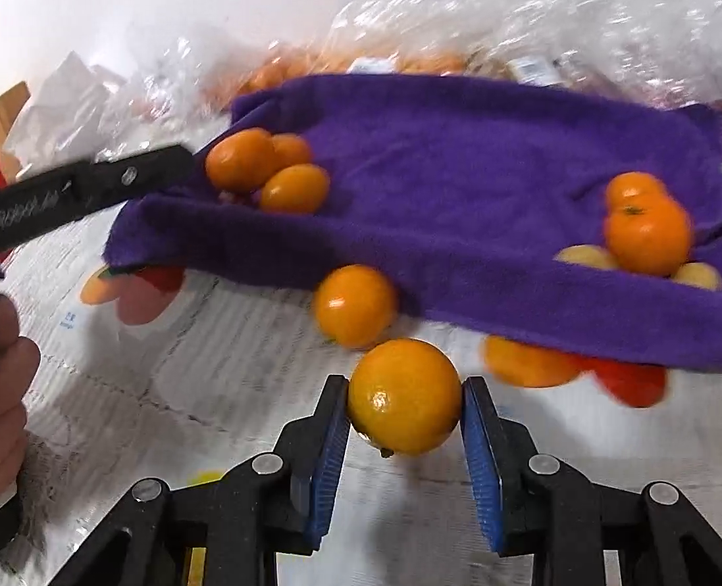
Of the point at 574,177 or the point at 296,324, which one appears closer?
the point at 296,324

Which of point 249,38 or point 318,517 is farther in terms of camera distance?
point 249,38

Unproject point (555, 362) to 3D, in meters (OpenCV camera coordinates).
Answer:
(0.077, 0.028, 0.147)

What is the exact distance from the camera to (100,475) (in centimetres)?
13.7

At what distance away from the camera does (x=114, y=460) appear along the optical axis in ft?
0.466

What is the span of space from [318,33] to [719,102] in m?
0.445

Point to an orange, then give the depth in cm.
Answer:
[405,403], 10.3 cm

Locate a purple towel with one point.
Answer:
(464, 166)

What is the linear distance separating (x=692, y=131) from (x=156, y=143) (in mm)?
471

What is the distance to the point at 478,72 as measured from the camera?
1.035ft

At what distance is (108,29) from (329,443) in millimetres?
755

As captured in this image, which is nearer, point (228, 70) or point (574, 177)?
point (574, 177)

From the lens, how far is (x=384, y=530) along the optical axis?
0.116 m

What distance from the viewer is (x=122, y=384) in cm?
17.0

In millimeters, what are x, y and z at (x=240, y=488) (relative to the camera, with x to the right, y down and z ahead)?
(-24, 38, 70)

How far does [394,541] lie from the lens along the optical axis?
0.368 ft

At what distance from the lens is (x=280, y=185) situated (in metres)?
0.211

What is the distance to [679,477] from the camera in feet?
0.330

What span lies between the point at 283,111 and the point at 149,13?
417 mm
